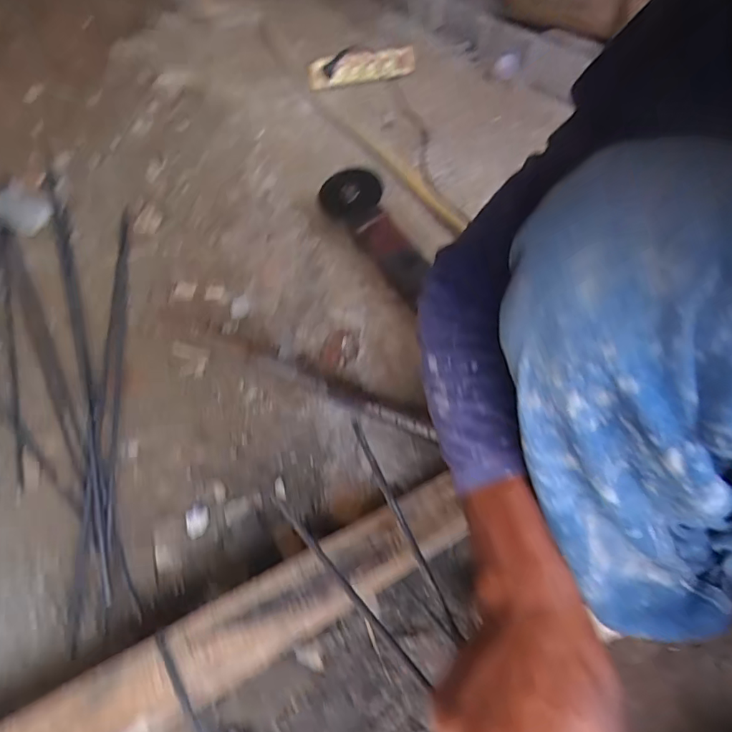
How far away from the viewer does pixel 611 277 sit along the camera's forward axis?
0.628 ft

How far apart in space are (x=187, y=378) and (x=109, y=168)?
1.811ft

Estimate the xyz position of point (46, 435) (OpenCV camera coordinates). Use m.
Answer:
(-0.415, 0.091, 0.650)

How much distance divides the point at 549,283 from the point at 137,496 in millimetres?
577

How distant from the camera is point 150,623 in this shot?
529mm

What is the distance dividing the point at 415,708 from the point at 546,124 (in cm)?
119.2

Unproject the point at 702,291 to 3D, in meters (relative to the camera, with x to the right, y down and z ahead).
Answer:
(0.121, -0.027, 0.180)

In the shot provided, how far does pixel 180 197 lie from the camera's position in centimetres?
100.0

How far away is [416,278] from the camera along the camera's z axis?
68.2 cm

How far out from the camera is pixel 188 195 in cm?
101.4

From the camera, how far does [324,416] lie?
65.0cm

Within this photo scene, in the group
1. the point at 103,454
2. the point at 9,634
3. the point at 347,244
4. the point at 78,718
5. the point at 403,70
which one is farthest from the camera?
the point at 403,70

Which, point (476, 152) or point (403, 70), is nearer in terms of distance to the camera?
point (476, 152)

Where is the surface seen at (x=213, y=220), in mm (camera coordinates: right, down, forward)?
(-284, -271, 932)

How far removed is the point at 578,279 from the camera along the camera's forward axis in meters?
0.20

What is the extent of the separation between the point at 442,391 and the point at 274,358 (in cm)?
39.1

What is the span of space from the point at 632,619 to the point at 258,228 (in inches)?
29.72

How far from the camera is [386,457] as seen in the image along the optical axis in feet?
1.90

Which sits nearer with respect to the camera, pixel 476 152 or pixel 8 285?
pixel 8 285

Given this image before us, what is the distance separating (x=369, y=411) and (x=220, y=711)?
327 millimetres

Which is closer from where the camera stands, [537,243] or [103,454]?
[537,243]

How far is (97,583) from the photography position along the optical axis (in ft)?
1.78

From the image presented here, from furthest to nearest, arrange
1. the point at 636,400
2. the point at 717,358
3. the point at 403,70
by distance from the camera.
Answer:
the point at 403,70
the point at 636,400
the point at 717,358
